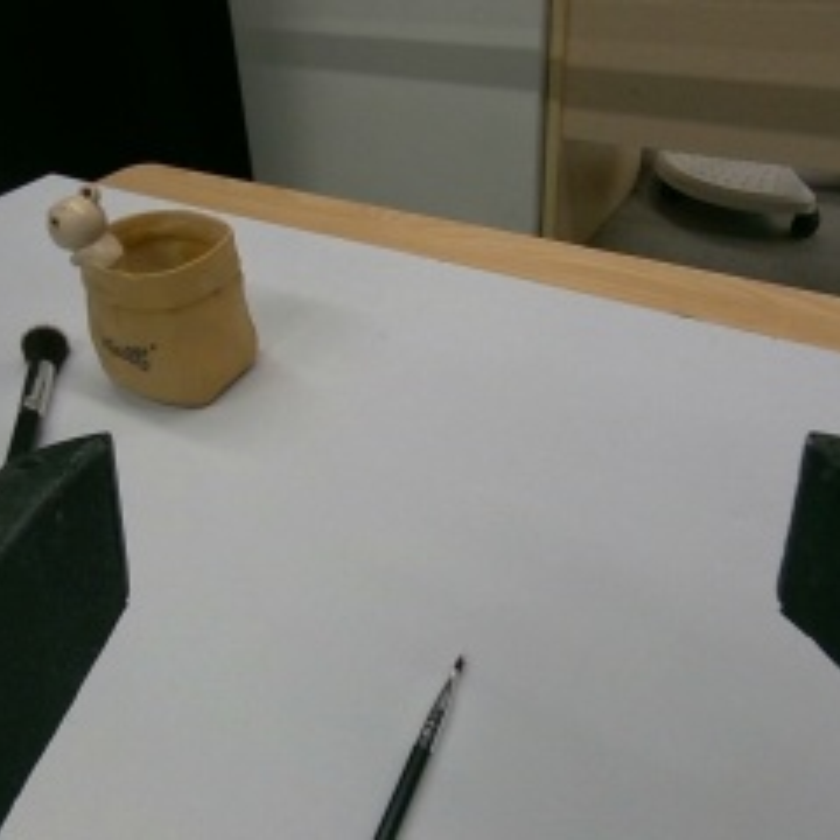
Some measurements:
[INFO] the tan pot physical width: 75 millimeters.
